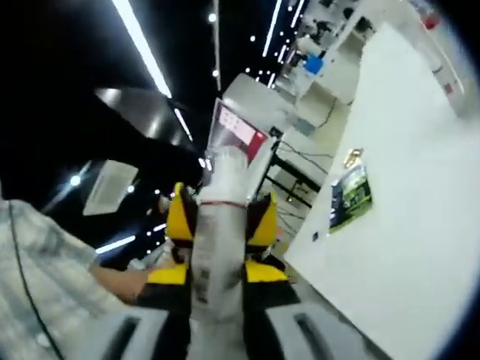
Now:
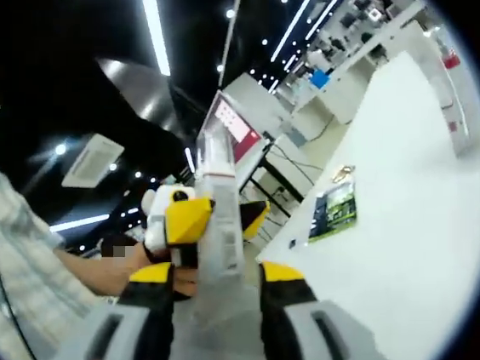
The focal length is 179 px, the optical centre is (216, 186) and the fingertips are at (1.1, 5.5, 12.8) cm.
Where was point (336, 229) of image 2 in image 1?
[354, 215]
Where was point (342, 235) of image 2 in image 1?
[361, 221]
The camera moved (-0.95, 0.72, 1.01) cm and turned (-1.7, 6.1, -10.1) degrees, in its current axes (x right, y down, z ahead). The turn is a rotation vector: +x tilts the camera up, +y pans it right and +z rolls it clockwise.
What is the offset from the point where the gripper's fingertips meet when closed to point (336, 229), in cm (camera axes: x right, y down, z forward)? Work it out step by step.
Match in image 1: (354, 215)
Lens distortion: too large to triangulate
Depth ≈ 26.5 cm
Right of the camera ≈ 21.9 cm
Down from the camera ≈ 7.9 cm
Offset = (right, down, depth) - fingertips = (21.9, 7.9, 26.5) - (1.1, 5.5, 12.8) = (20.8, 2.4, 13.7) cm
Would the fingertips close on that exact spot? no
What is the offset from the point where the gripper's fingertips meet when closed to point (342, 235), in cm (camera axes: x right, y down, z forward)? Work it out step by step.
Match in image 1: (361, 221)
Lens distortion: too large to triangulate
Depth ≈ 24.2 cm
Right of the camera ≈ 21.6 cm
Down from the camera ≈ 8.5 cm
Offset = (right, down, depth) - fingertips = (21.6, 8.5, 24.2) - (1.1, 5.5, 12.8) = (20.5, 3.0, 11.4) cm
Would the fingertips close on that exact spot? no
